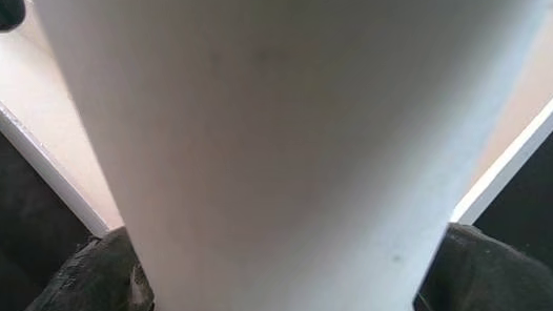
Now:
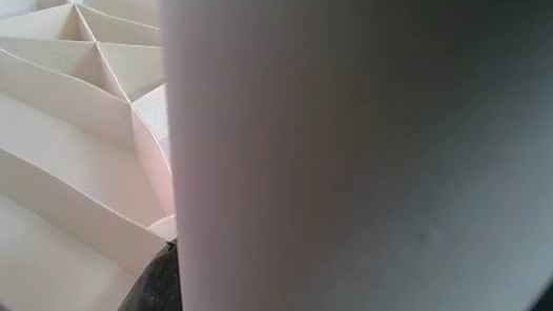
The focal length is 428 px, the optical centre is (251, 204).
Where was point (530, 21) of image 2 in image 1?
out of view
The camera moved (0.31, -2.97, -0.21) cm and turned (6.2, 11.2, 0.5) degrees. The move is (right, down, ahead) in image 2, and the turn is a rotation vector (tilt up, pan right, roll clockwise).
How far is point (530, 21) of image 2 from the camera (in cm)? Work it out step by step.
Same point in image 1: out of view, so can't triangulate
Estimated depth ≈ 3.9 cm
